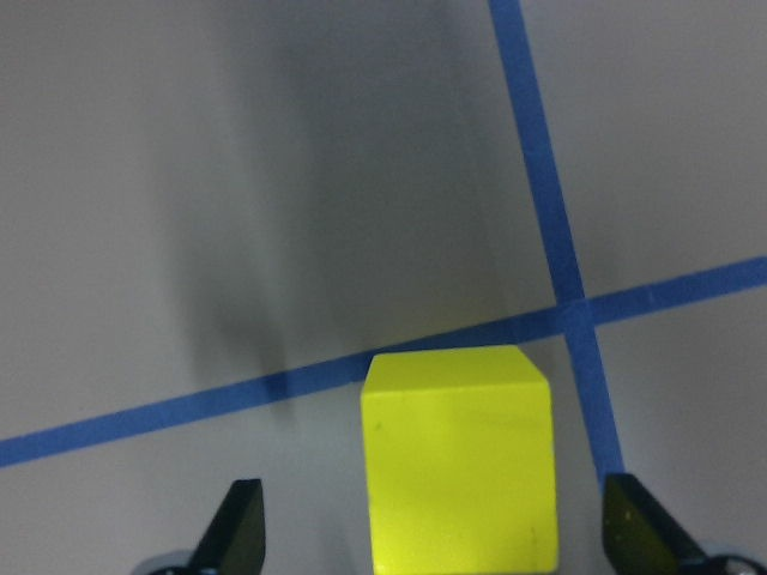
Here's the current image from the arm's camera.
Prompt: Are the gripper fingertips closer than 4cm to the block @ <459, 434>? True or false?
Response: true

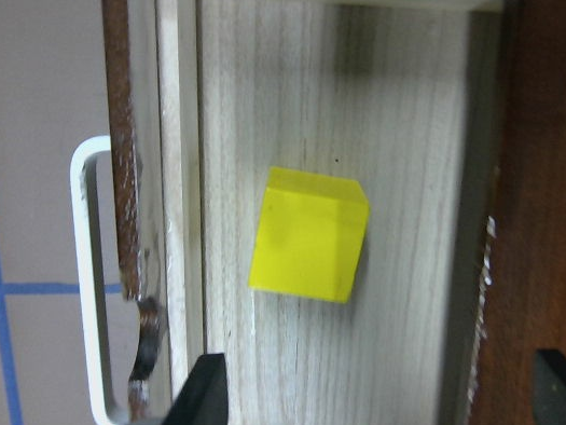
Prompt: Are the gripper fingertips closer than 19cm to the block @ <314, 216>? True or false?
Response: true

